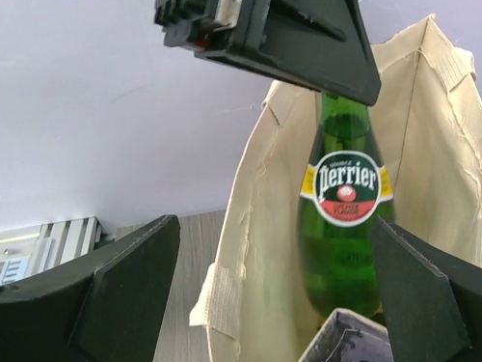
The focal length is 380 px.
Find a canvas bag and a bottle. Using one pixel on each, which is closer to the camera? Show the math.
Canvas bag: at (429, 120), depth ~ 37.9 cm
Bottle: at (346, 192), depth ~ 19.9 cm
Compare the depths: 19.9 < 37.9
Answer: bottle
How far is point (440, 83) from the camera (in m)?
0.344
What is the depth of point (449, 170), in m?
0.337
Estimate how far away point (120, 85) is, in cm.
47.3
